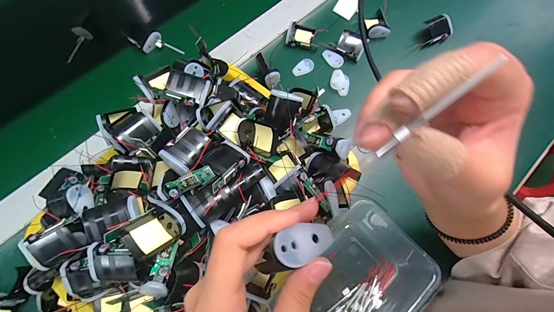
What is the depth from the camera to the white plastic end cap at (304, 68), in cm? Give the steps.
Edge pixels: (292, 73), (313, 61)
Physical size across the line of sight ≈ 3.7 cm
Apparent size = √((313 - 292)² + (73 - 61)²) = 24 px
Focal length ≈ 280 px
Distance from the camera = focal length × physical size / apparent size = 280 × 3.7 / 24 = 43.2 cm
